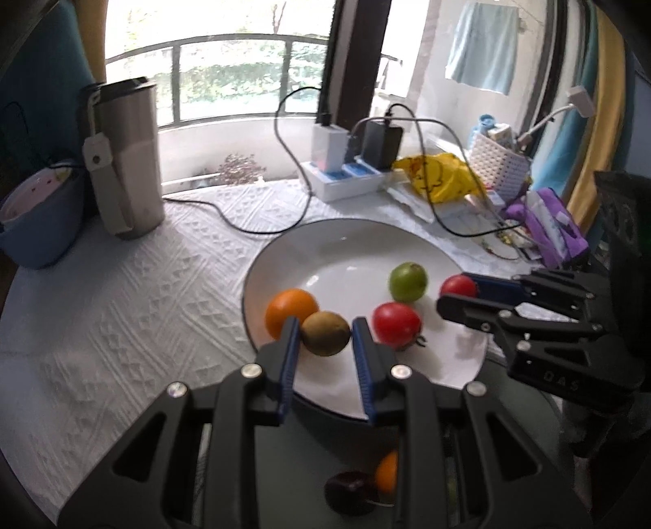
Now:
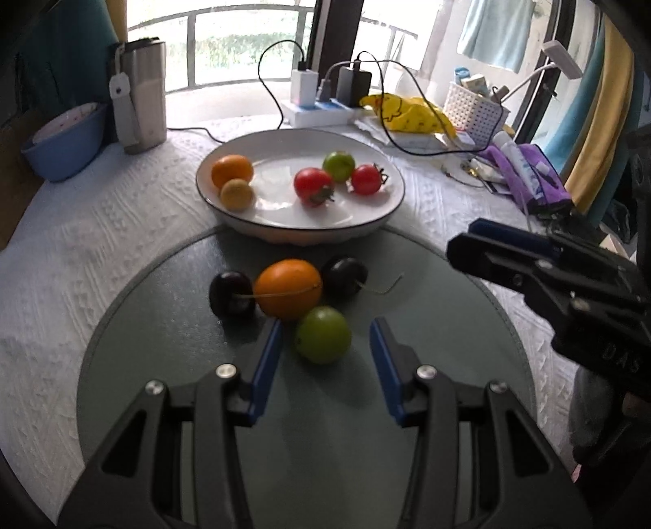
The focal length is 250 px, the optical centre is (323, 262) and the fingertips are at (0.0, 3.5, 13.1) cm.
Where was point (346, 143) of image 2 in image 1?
[401, 238]
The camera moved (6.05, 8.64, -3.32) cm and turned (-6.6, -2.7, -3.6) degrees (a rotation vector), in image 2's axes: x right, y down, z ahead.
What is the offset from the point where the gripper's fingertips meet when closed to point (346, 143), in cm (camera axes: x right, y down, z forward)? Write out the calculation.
Same point in image 1: (401, 238)
Lens distortion: small
Corrected for the turn = (401, 238) rotated by (6.6, 2.7, 3.6) degrees = (418, 213)
Disparity in x = 418 - 346 = 72 px
Pixels from centre = 418 - 323 = 95 px
Depth = (focal length * move right - pixels from centre * move ahead) / disparity = (250 * 6.05 - 95 * (-3.32)) / 72 = (1512.5 - (-315.4)) / 72 = 1827.9 / 72 = 25.4 cm
Right of the camera ≈ 2.6 cm
Down from the camera ≈ -13.3 cm
Offset = (right, down, depth) - fingertips = (2.6, -13.3, 25.4) - (0.0, 3.5, 13.1) = (2.6, -16.8, 12.3) cm
Would the fingertips close on that exact spot? no
